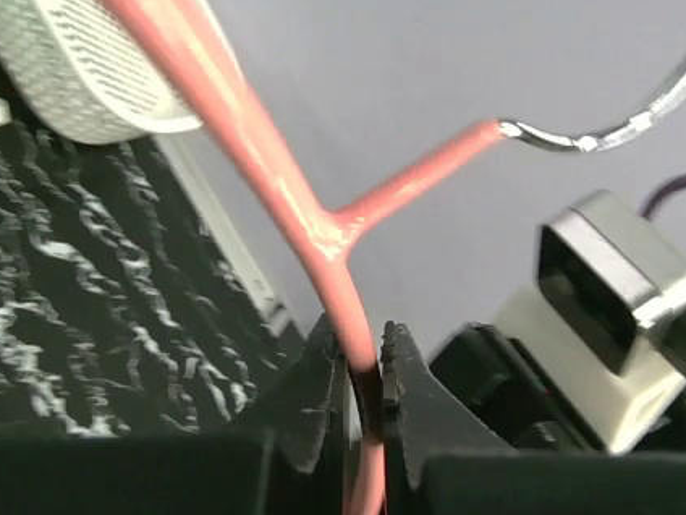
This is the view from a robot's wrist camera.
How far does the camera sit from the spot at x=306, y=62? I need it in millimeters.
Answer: 695mm
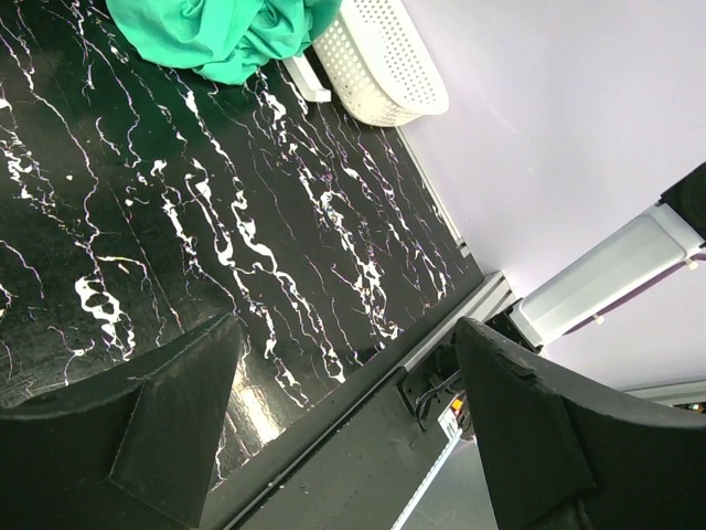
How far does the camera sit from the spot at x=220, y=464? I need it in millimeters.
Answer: 364mm
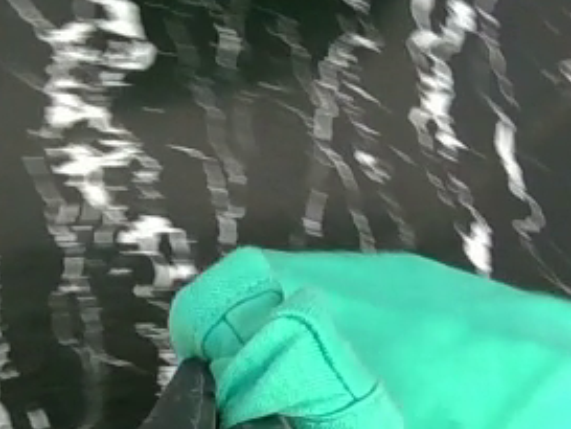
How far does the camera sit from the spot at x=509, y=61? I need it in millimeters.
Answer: 544mm
